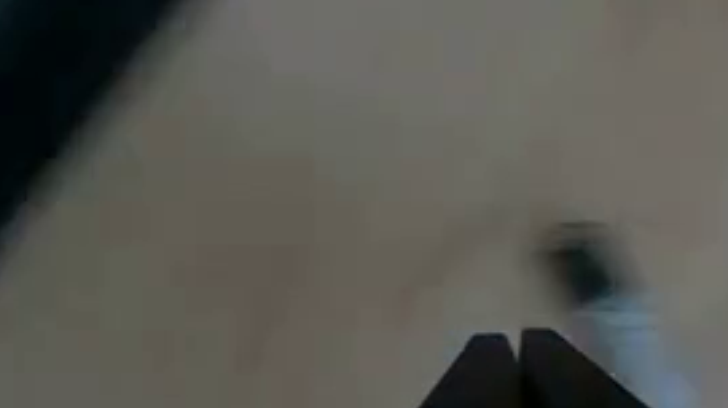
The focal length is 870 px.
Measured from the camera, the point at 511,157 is 13.9 cm away.
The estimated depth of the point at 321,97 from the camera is 12.9 cm.
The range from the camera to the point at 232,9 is 12.4 cm.
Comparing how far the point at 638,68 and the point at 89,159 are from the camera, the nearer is the point at 89,159.
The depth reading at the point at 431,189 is 13.6 cm.
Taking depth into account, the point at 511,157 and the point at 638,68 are 2.7 cm apart.
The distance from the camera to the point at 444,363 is 14.1 cm.
